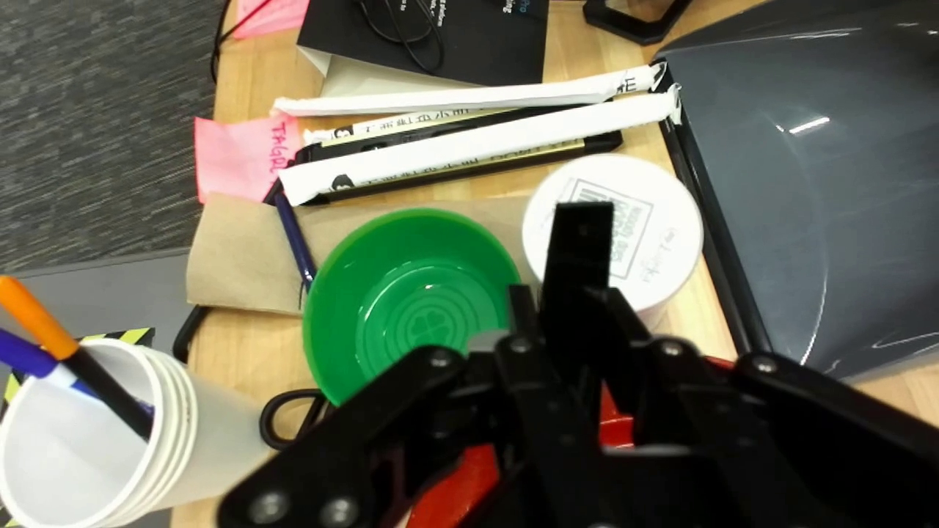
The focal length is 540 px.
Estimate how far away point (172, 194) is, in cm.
159.8
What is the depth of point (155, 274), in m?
1.51
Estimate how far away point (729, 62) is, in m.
0.35
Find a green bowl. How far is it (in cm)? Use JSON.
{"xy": [408, 292], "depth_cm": 32.9}
